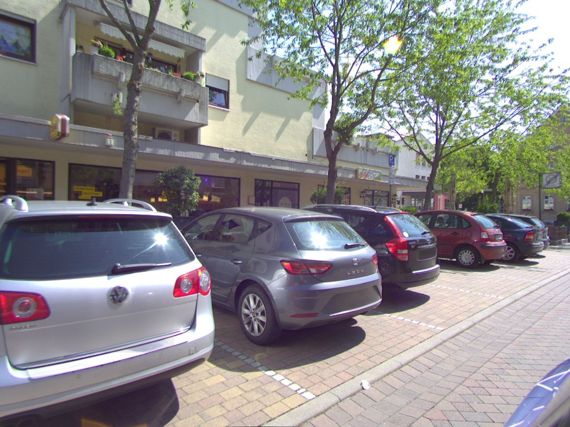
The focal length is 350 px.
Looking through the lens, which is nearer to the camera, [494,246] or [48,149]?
[494,246]

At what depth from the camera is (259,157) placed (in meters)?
13.2

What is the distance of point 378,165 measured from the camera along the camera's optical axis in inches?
884

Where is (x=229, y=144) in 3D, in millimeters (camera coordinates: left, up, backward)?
(2326, 2796, -14730)

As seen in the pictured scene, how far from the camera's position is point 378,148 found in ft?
71.9

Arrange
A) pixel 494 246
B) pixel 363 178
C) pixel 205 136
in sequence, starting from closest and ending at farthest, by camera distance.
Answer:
1. pixel 494 246
2. pixel 205 136
3. pixel 363 178

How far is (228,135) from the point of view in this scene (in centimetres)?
1465

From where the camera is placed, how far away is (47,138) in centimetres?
844

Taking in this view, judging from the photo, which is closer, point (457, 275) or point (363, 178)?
point (457, 275)

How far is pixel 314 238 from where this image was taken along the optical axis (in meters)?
3.98

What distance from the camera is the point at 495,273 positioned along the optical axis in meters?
8.74

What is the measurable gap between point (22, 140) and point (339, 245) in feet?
29.5

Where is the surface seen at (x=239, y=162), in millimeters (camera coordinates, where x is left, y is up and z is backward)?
(1618, 1761, -12557)

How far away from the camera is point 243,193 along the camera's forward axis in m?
15.3

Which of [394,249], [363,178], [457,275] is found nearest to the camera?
[394,249]

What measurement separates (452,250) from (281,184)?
1113 cm

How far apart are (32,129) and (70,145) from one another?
45.5 inches

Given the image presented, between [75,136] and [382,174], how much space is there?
47.9 ft

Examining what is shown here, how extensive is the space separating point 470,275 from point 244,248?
6.30m

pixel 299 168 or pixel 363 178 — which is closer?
pixel 299 168

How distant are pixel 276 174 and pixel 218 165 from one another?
3528mm

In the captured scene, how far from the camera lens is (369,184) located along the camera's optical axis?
2181 cm

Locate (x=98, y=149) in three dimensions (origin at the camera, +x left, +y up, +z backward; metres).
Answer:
(5.43, 1.81, -10.00)
